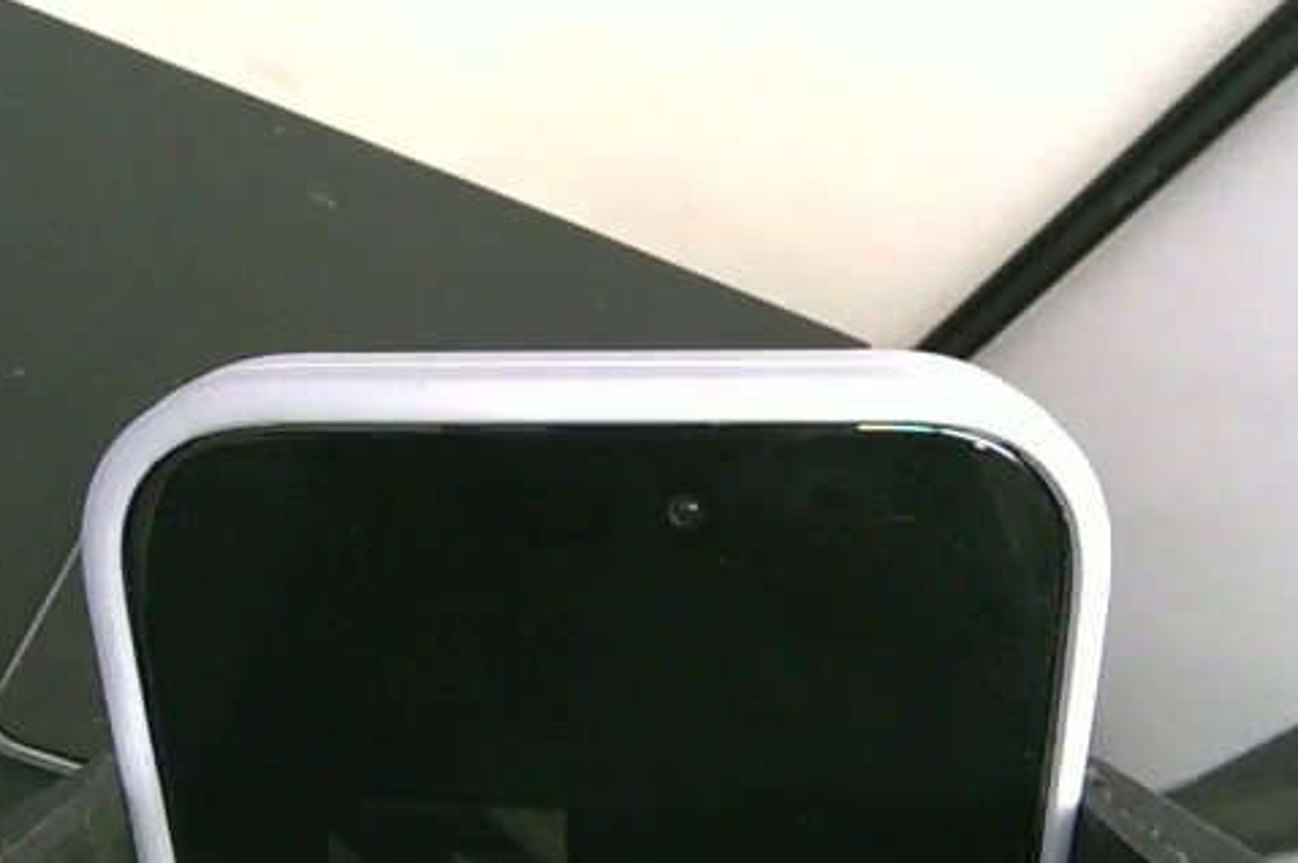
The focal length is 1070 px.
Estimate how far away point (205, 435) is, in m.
0.080
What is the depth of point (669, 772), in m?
0.088
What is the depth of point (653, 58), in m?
0.638
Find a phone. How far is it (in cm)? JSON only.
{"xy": [737, 614], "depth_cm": 8.4}
